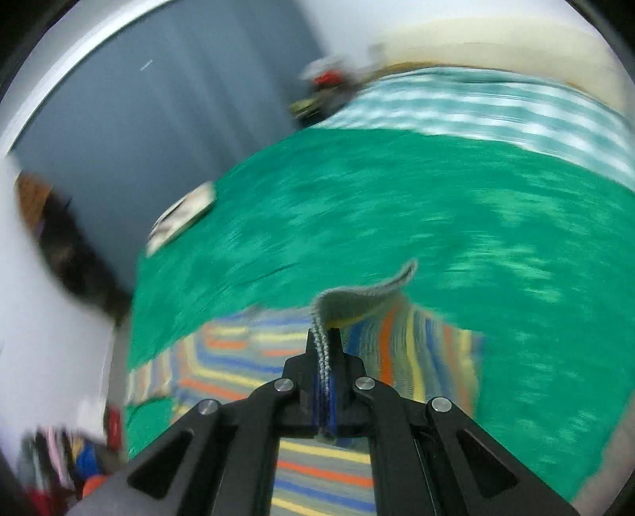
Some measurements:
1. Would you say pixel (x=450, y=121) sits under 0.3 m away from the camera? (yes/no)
no
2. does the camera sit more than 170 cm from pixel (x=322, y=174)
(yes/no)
no
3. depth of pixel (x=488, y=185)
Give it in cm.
41 cm
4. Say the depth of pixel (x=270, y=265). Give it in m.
0.50 m
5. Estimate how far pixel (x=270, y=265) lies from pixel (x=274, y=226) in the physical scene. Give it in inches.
6 in
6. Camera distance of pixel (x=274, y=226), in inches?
24 in
